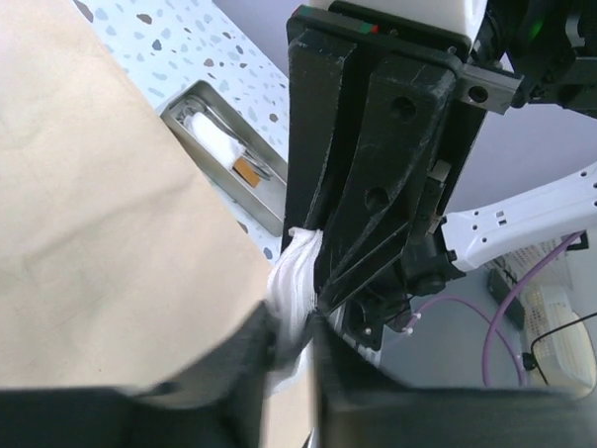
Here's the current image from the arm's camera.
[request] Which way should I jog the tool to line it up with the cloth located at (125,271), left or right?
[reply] Left
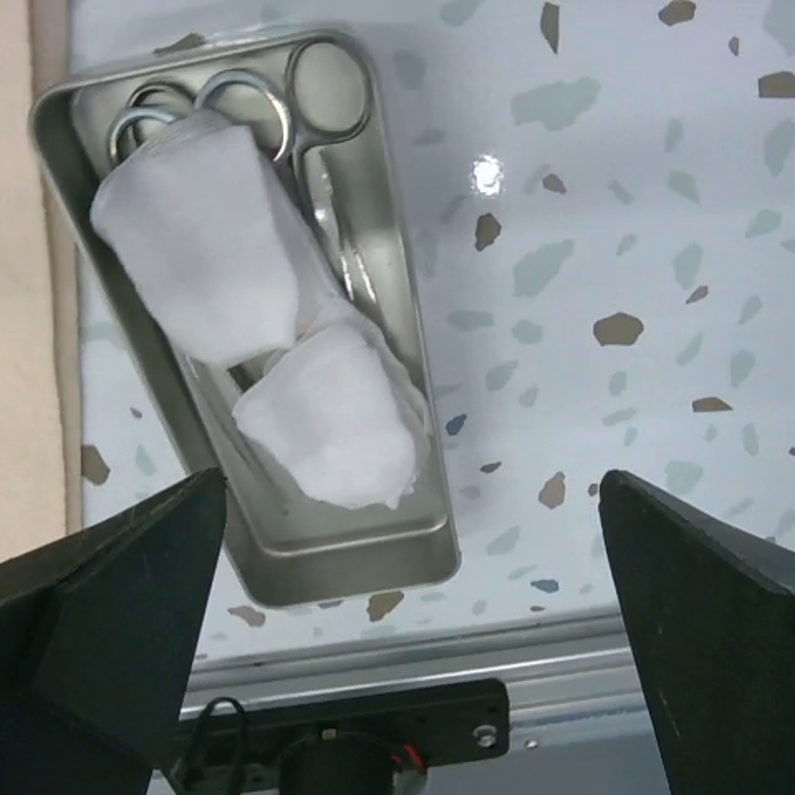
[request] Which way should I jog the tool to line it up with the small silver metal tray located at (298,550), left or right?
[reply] Left
